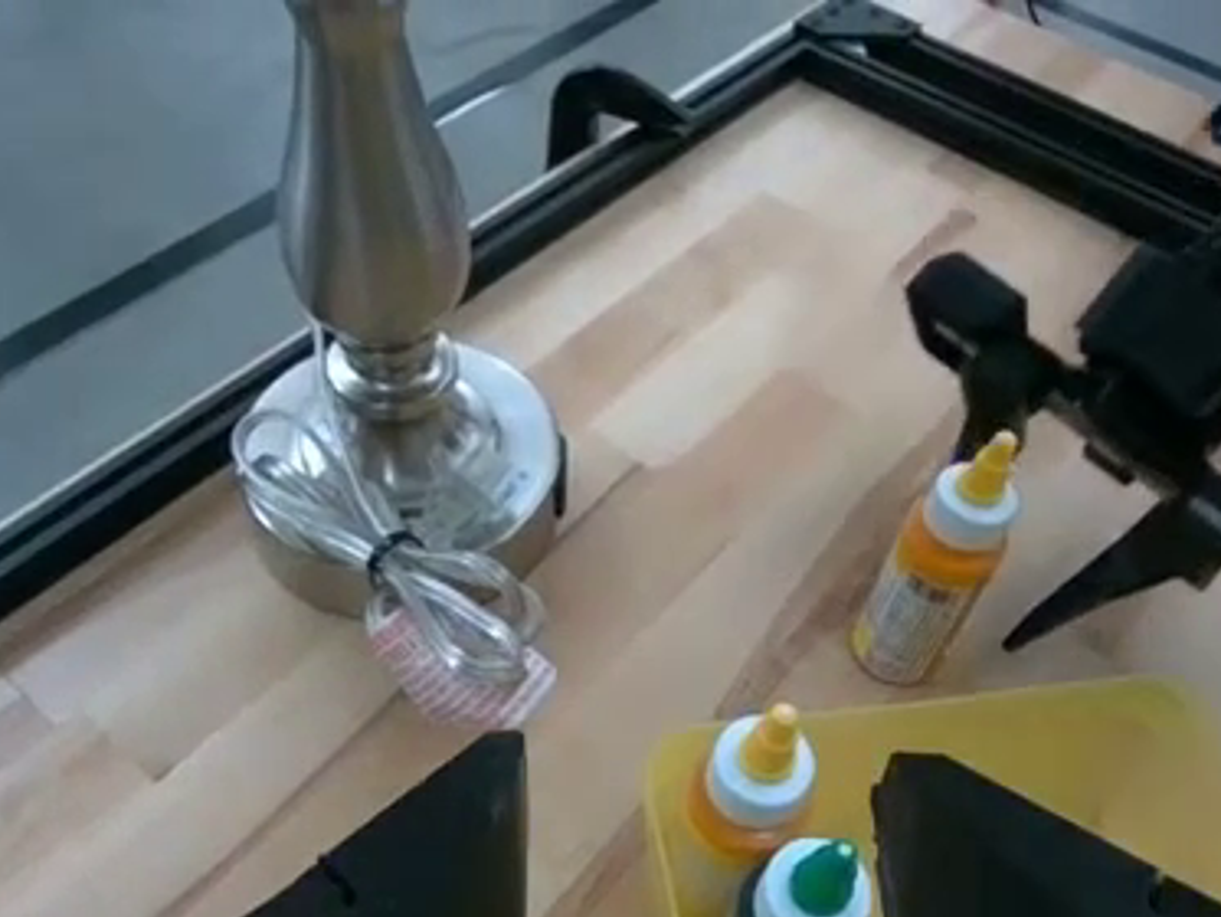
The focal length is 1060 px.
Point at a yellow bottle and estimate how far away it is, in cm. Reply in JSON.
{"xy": [941, 568], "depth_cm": 35.5}
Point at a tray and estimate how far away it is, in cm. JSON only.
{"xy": [1114, 751], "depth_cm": 36.5}
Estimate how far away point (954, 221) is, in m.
0.588
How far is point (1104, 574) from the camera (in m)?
0.375
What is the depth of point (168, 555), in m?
0.419
